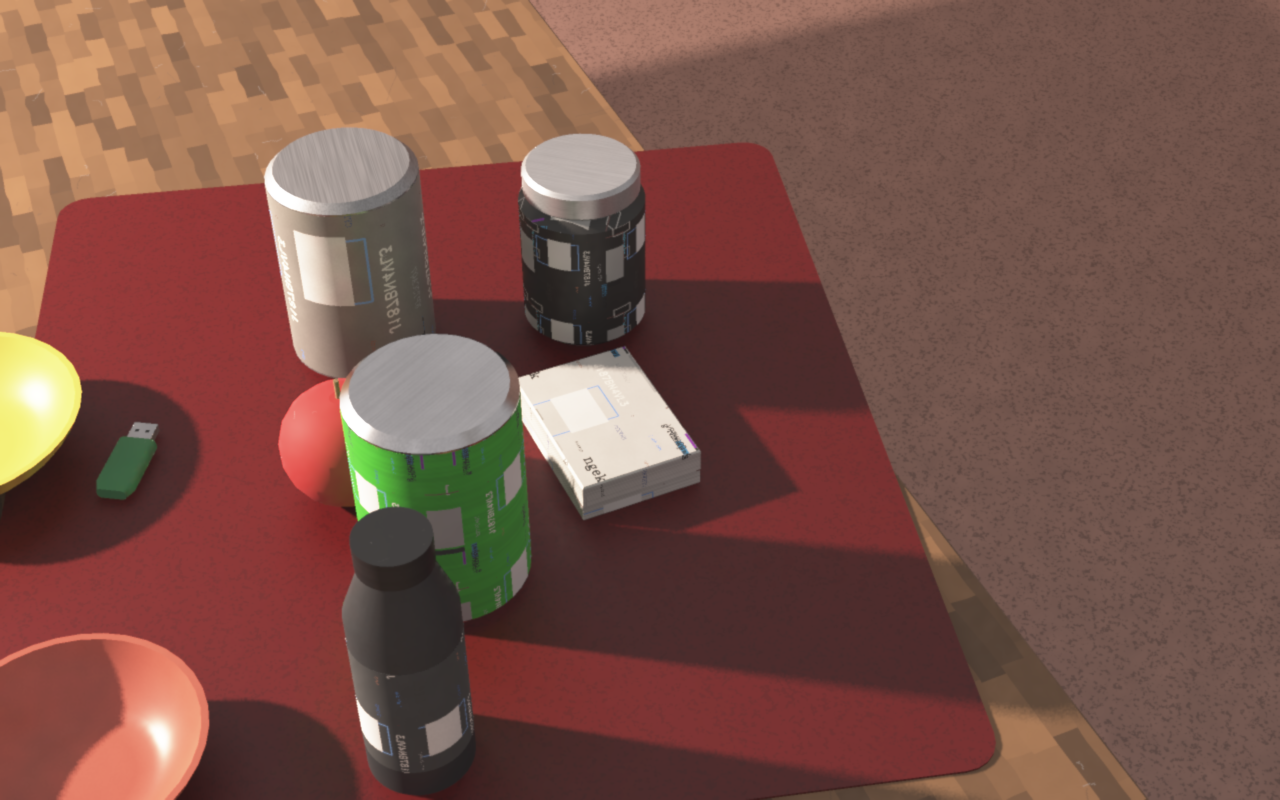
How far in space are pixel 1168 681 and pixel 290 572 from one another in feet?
3.884

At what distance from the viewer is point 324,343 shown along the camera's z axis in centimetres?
84.0

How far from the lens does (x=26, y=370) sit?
840mm

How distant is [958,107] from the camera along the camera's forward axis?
252.0 cm

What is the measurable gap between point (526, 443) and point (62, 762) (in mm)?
262

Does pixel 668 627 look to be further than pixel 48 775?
Yes

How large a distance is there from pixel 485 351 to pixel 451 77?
16.95 inches

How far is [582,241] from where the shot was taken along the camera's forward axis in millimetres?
828

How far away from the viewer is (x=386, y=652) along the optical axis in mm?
611

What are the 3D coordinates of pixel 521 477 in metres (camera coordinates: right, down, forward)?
(-0.050, 0.033, 0.711)

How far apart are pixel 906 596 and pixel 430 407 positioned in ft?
0.758

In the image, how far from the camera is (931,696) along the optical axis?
0.705 m

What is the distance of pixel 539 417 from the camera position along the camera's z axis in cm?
80.5

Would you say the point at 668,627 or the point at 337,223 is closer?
the point at 668,627

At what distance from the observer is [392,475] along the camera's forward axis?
67.4cm

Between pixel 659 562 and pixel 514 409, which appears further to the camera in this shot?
pixel 659 562

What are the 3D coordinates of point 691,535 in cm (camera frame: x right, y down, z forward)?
(2.4, 6.3, 77.6)

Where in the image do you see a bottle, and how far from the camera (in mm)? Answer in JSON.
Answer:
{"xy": [407, 655], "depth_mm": 612}
